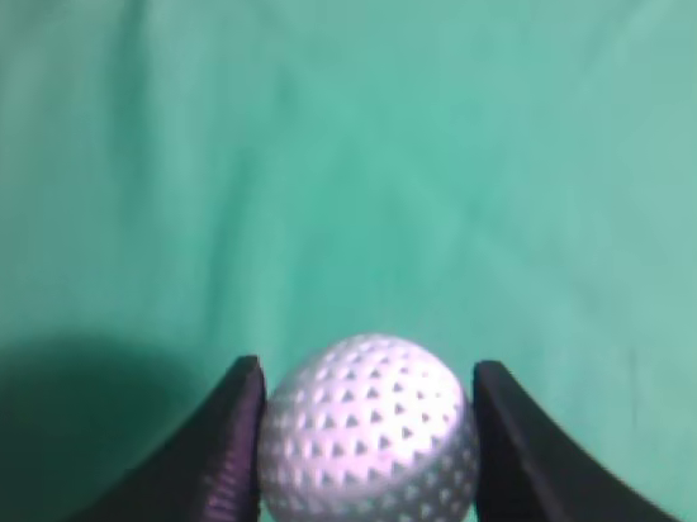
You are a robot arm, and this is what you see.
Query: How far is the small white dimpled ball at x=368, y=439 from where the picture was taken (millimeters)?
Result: approx. 97 mm
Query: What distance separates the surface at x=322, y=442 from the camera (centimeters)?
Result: approx. 9.8 cm
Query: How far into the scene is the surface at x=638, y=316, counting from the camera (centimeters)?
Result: approx. 23.0 cm
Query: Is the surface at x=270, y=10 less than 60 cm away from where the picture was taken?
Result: yes
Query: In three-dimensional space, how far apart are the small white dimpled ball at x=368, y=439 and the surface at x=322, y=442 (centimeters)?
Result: approx. 0.7 cm
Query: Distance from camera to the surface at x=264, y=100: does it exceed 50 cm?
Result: no
